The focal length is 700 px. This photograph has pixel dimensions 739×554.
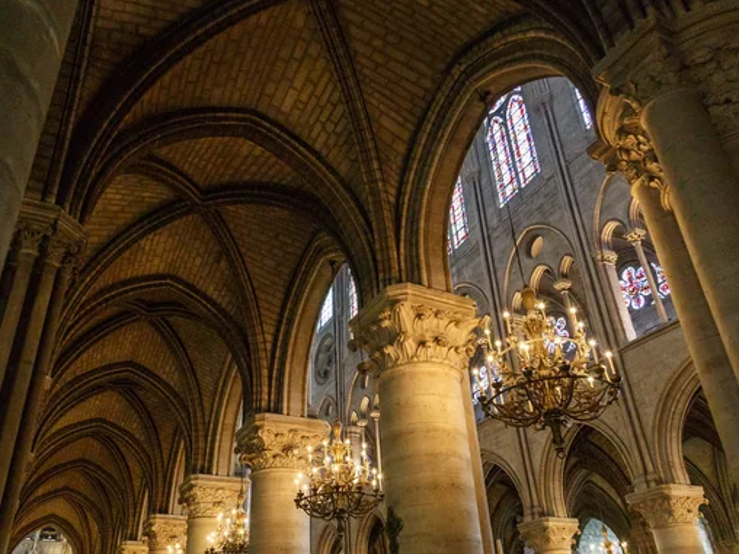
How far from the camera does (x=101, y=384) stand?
21.3 m

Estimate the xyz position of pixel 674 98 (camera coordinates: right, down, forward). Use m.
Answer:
(2.50, -1.47, 5.73)

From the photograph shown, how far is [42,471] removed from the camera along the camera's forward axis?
89.6 feet

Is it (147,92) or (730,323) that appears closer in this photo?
(730,323)

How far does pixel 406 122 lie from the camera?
1140 centimetres

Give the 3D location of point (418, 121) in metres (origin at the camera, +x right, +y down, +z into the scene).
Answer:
(0.79, -2.52, 11.28)

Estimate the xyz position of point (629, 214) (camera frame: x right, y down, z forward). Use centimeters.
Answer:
(575, -139, 1550)

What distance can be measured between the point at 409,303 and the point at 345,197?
2.70m

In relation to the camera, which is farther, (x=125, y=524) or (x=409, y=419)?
(x=125, y=524)

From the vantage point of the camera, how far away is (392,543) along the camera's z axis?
879 centimetres

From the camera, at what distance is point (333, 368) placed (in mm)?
24829

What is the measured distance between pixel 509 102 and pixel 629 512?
1320 cm

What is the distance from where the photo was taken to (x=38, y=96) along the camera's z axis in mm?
2239

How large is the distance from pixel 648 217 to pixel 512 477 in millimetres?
11472

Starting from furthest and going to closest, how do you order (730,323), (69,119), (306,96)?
1. (306,96)
2. (69,119)
3. (730,323)

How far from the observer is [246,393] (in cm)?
1535

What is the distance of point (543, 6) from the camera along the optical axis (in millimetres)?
8187

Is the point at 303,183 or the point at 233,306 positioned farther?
the point at 233,306

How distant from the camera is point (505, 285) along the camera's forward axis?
18579 millimetres

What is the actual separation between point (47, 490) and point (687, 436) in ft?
84.1

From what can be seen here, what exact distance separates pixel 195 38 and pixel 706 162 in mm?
7540

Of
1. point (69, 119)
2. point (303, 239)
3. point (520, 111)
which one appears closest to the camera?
point (69, 119)

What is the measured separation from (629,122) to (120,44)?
24.1ft
